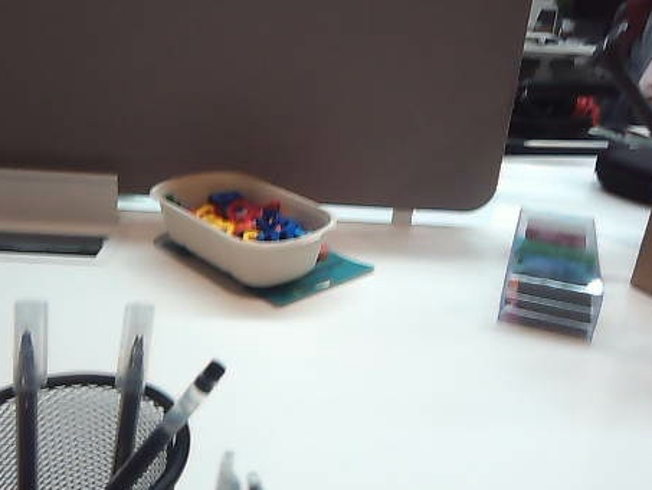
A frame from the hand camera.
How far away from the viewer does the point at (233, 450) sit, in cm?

37.9 cm

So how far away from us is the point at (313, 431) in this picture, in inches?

15.8 in

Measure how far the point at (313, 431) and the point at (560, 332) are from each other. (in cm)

25.1 cm

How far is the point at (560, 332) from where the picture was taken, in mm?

546 mm

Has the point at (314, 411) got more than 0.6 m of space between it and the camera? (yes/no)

no

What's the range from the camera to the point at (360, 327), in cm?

52.8 cm

